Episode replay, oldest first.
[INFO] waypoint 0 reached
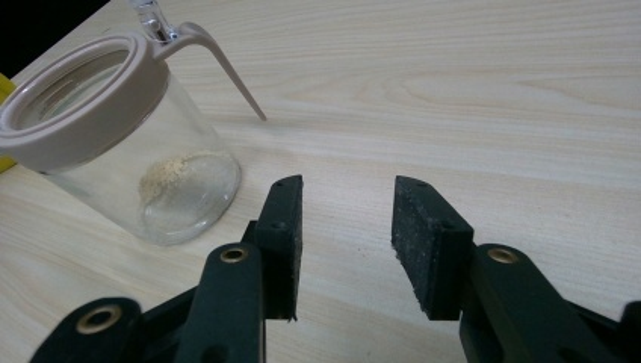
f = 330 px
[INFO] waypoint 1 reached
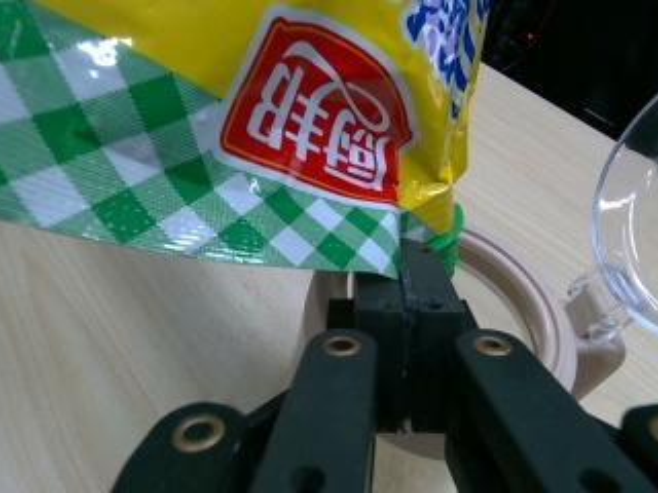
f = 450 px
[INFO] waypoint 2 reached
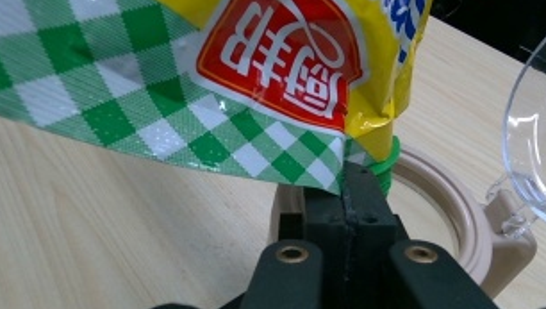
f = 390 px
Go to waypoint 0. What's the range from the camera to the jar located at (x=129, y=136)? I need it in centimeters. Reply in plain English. The z-distance from the camera to the jar located at (x=129, y=136) is 14.2 cm.
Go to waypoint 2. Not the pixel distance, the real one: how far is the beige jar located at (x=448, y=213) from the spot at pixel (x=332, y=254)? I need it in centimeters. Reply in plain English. Going straight from the beige jar located at (x=448, y=213) to the spot at pixel (x=332, y=254) covers 8.9 cm.
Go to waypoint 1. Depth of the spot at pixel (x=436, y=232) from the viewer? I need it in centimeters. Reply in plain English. The spot at pixel (x=436, y=232) sits 12.2 cm from the camera.
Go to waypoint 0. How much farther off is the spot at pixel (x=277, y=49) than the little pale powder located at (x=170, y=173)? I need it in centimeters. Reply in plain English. The depth of the spot at pixel (x=277, y=49) exceeds that of the little pale powder located at (x=170, y=173) by 13.9 cm.
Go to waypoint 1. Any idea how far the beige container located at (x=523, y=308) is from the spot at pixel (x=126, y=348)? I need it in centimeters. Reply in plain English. Straight-line distance, the beige container located at (x=523, y=308) to the spot at pixel (x=126, y=348): 16.4 cm.
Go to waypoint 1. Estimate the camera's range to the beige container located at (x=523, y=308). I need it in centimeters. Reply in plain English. The distance between the camera and the beige container located at (x=523, y=308) comes out to 13.9 cm.
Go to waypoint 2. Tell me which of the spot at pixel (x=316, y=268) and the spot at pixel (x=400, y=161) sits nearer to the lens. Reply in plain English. Comparing the spot at pixel (x=316, y=268) and the spot at pixel (x=400, y=161), the smaller distance from the camera belongs to the spot at pixel (x=316, y=268).
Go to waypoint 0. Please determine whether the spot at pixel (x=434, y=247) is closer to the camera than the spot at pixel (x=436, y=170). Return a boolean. True
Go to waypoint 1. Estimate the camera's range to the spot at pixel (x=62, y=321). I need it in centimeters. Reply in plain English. Along the camera's viewing axis, the spot at pixel (x=62, y=321) is 20.3 cm out.
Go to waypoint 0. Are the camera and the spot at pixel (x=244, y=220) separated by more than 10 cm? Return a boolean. True
